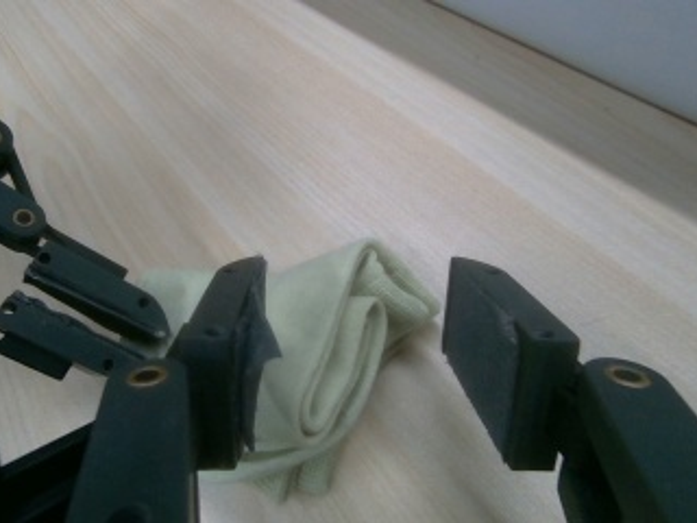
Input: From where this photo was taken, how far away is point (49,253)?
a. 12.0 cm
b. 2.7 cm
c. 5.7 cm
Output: a
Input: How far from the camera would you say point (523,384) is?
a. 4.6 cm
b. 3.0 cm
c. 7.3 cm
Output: c
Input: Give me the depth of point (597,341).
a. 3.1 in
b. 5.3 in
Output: b
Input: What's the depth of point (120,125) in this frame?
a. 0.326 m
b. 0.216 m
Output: b
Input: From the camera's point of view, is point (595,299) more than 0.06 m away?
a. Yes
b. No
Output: a
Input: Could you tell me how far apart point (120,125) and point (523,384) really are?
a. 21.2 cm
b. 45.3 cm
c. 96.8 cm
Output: a
